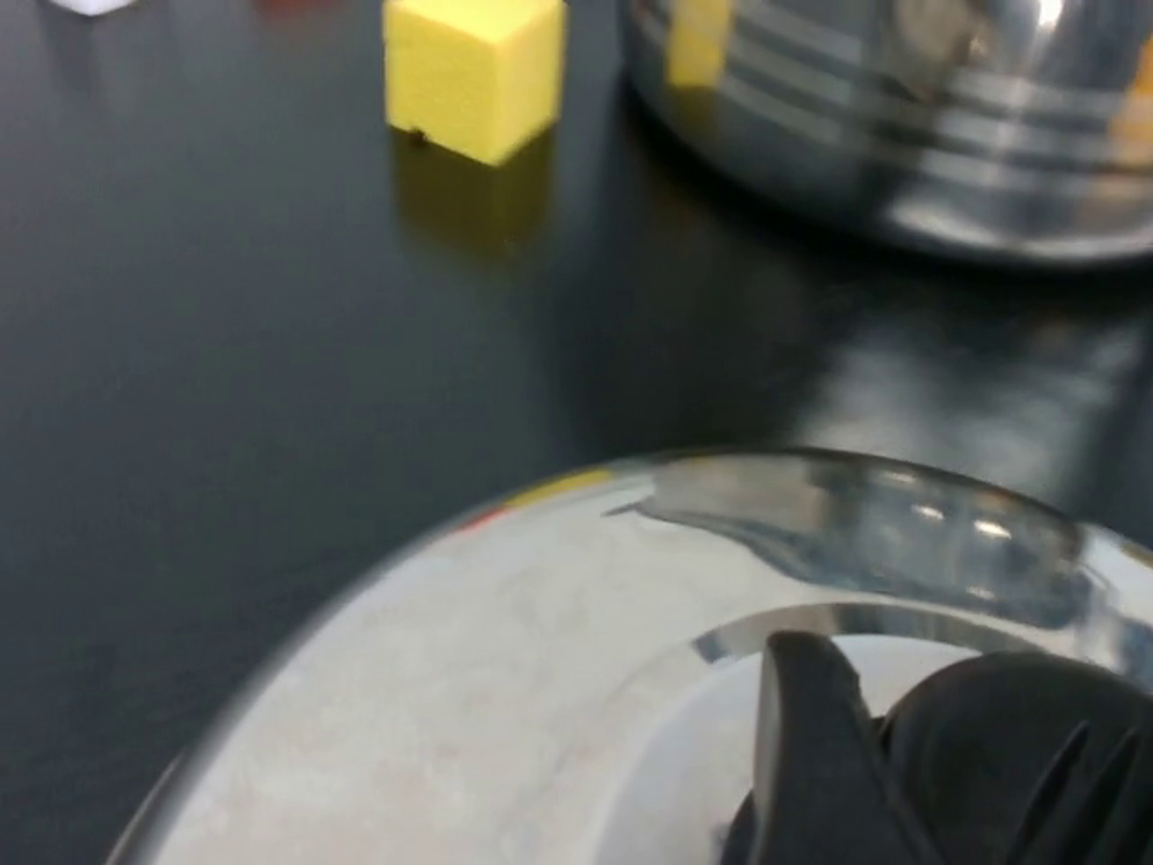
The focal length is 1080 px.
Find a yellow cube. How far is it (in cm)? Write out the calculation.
Position in the image: (471, 63)
Opposite edges: (386, 81), (559, 81)
Span in pixels = 559 - 386 = 173 px
True span ~ 5.4 cm
Depth = focal length * true span / span in pixels = 1080 * 5.4 / 173 = 33.7 cm
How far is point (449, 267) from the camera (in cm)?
29.3
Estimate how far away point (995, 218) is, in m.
0.29
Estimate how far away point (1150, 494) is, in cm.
24.9
